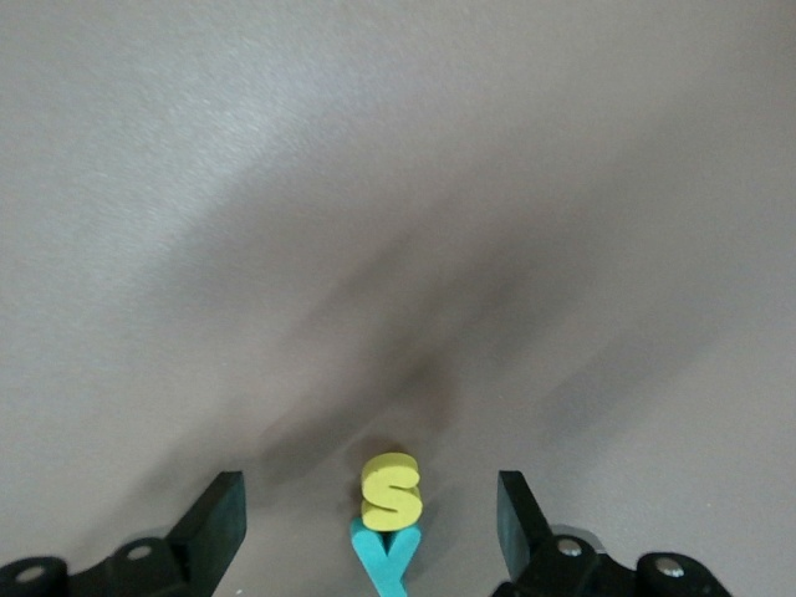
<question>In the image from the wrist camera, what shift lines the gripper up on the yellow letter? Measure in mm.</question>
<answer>right 7 mm, up 7 mm</answer>
